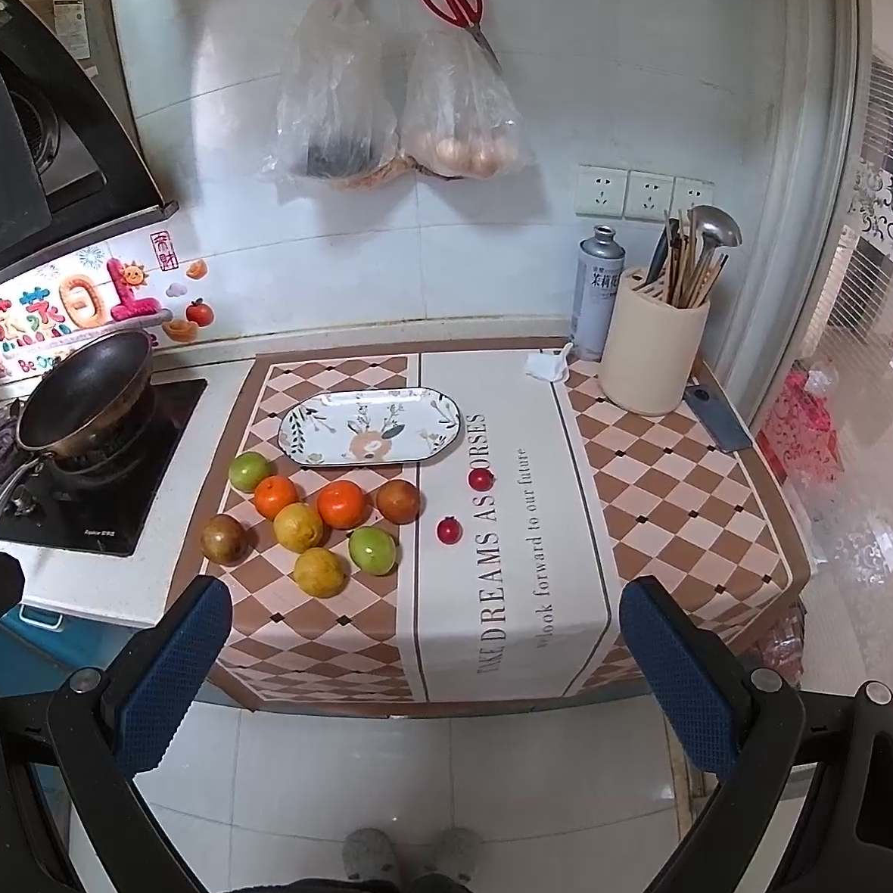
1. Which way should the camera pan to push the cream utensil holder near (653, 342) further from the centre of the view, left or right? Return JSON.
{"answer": "left"}
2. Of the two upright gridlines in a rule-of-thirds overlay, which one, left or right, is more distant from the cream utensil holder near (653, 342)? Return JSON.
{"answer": "left"}
